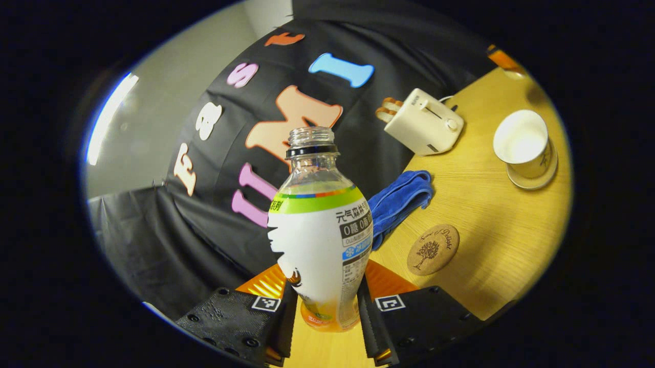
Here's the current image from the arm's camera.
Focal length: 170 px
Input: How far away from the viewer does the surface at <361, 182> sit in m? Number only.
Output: 0.700
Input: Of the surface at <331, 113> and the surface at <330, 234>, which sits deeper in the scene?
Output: surface at <331, 113>
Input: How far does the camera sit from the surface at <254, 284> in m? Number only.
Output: 0.081
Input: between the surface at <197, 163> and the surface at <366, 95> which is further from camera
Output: surface at <197, 163>
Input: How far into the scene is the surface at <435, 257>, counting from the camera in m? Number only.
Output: 0.159
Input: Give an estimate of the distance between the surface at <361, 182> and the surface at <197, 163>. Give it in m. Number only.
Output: 0.907
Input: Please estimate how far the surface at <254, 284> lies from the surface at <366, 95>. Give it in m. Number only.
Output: 0.749
